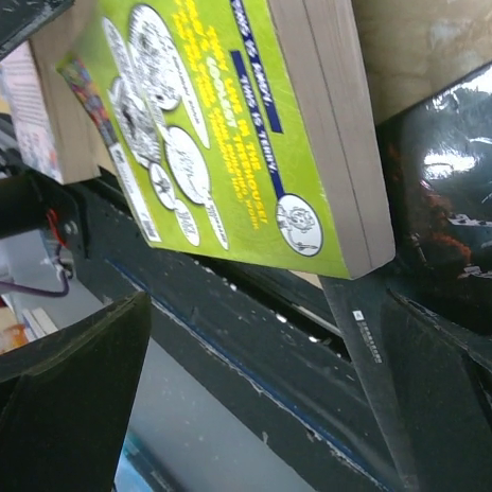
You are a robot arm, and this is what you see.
- Along the line the hand is pointing, how far ahead of the fingertips does the lime-green book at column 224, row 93 lie (centimetres)? Don't use digits.
- five centimetres
- Say whether the arm needs to shift left or right to align with the lime-green book.
- left
